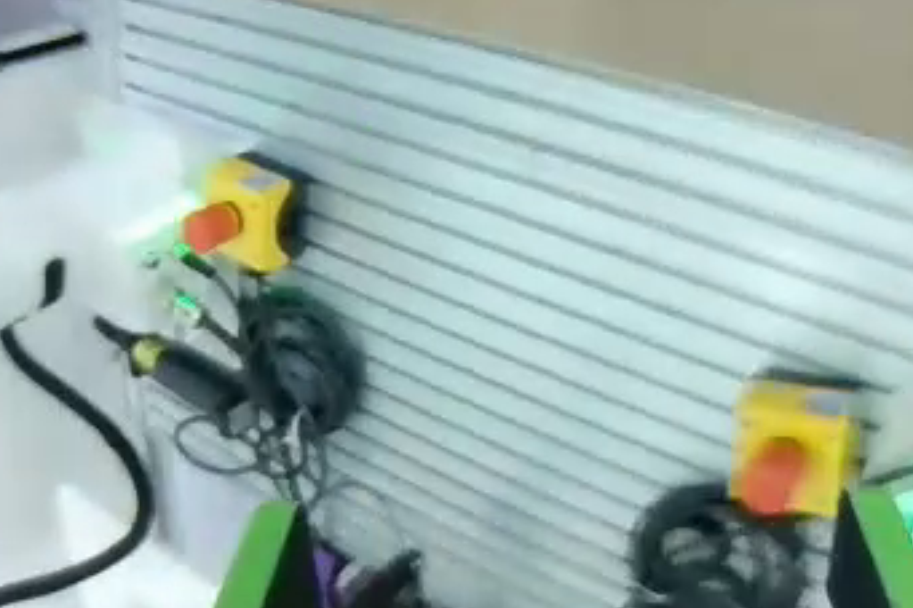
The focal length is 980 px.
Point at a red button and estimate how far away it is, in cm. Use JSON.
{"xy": [769, 483], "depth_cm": 58.1}
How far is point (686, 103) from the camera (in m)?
0.620
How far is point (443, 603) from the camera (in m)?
0.926
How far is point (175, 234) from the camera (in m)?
0.844
